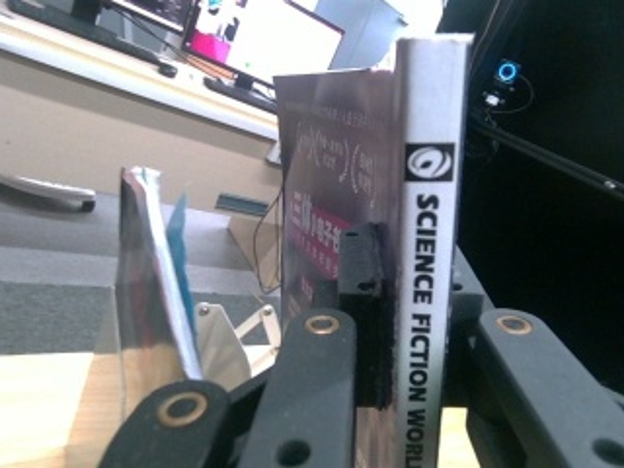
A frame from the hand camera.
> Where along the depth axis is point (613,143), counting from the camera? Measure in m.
1.16
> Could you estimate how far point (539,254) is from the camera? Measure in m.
1.33
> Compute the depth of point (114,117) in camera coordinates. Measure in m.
1.37
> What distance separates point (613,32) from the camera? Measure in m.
1.20
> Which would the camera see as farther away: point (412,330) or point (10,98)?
point (10,98)
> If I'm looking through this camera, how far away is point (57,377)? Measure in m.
0.45
